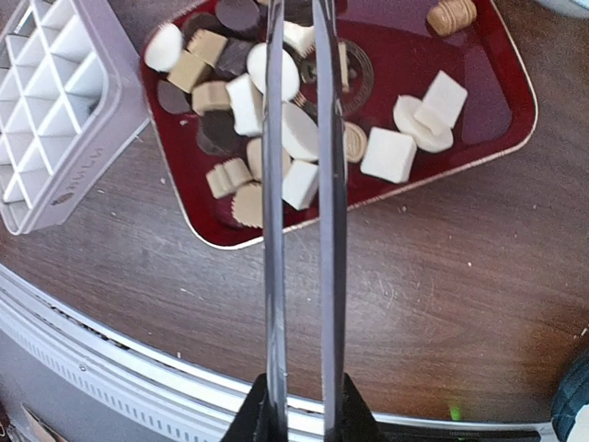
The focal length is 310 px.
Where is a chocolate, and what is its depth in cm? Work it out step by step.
Position in the image: (217, 140)
Edges: (197, 133), (236, 133)
Size in the image = 236 - 197 = 39 px
True size ≈ 2.4 cm
Depth = focal length × true size / size in the image = 310 × 2.4 / 39 = 19.1 cm
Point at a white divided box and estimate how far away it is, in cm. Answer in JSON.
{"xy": [72, 105], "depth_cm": 16.8}
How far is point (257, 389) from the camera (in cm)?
7.9
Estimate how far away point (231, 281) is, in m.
0.223
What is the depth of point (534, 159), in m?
0.170
